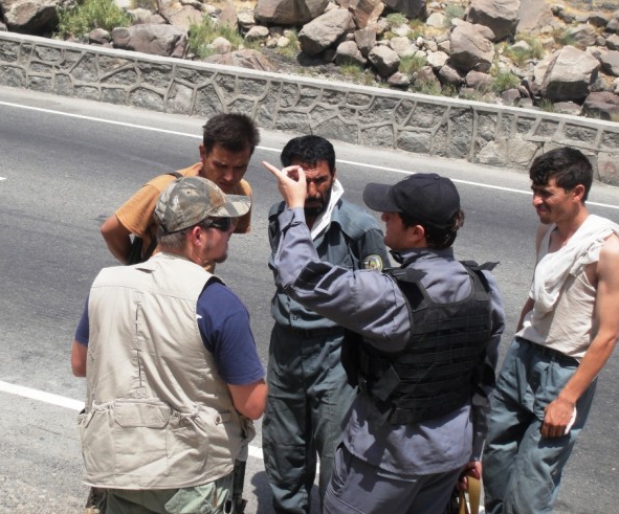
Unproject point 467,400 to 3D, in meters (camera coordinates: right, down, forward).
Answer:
(0.59, 0.53, 3.45)

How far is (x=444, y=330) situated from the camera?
3.22 m

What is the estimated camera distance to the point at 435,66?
14.9m

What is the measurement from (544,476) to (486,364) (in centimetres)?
75

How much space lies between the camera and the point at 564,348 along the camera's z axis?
3975mm

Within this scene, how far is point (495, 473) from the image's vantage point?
423 cm

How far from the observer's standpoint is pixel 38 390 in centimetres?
565

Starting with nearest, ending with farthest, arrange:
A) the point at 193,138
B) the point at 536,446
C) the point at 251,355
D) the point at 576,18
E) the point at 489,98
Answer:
the point at 251,355 < the point at 536,446 < the point at 193,138 < the point at 489,98 < the point at 576,18

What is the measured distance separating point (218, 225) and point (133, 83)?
1047 cm

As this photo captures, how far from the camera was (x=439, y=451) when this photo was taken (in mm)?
3298

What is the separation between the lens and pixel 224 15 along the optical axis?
16.7 metres

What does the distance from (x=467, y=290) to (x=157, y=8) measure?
1459cm

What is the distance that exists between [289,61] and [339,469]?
12801mm

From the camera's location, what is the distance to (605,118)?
44.1 ft

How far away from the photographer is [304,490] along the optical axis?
4.41 meters

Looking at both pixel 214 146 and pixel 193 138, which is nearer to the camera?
pixel 214 146

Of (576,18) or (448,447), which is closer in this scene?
(448,447)

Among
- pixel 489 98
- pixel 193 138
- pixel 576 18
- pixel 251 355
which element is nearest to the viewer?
pixel 251 355

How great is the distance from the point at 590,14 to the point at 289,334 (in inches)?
609

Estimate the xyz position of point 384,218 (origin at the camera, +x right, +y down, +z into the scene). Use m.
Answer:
(0.28, -0.14, 3.41)

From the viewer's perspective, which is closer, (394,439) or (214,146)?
(394,439)

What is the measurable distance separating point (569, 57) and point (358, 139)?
13.4 ft

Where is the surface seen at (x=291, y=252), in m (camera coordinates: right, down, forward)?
(-0.06, -0.01, 3.17)
